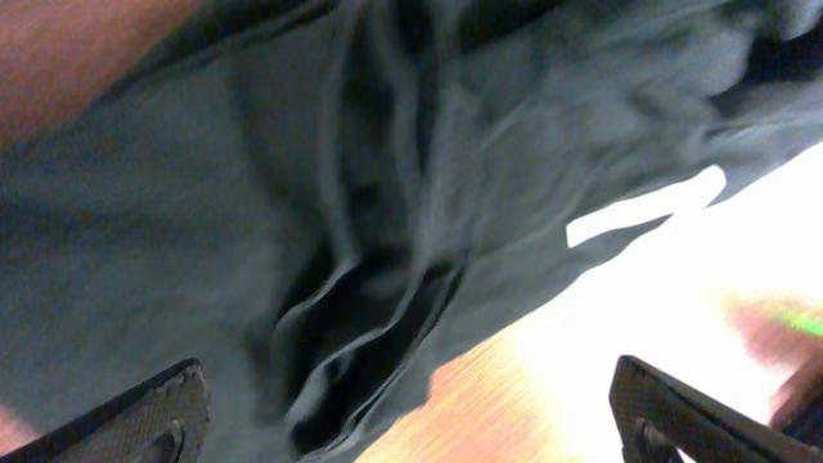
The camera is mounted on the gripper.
Which way and how far, horizontally and vertically, to line the fingers up with the dark cloth @ x=287, y=219?

4.5 cm left; 0.9 cm up

What is the remaining forward travel for the fingers to reach the dark cloth @ x=287, y=219?

~7.0 cm

